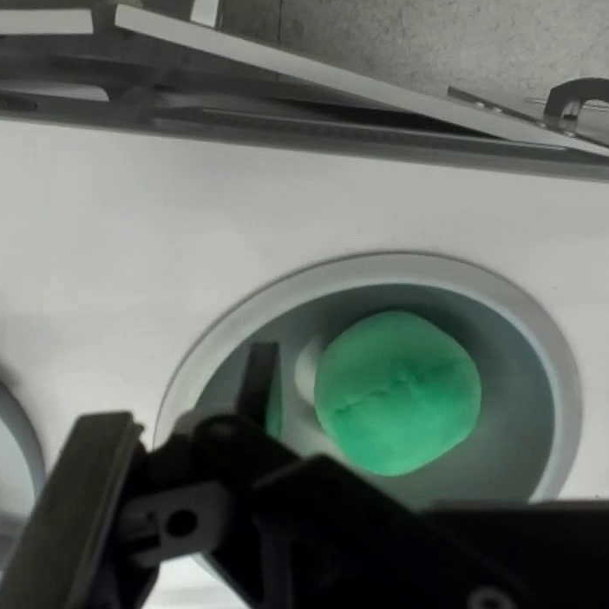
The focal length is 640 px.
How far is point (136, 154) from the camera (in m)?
0.186
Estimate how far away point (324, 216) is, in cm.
20.1
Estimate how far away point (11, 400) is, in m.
0.210
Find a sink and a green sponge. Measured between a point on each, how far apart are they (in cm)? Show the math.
Sink: pixel (395, 269), depth ≈ 20.8 cm
Green sponge: pixel (397, 393), depth ≈ 20.9 cm
Difference across the image ≈ 4.1 cm
Depth difference = 20.9 - 20.8 = 0.1 cm
Distance = sqrt(difference across the image^2 + depth difference^2) = sqrt(4.1^2 + 0.1^2) = 4.1 cm
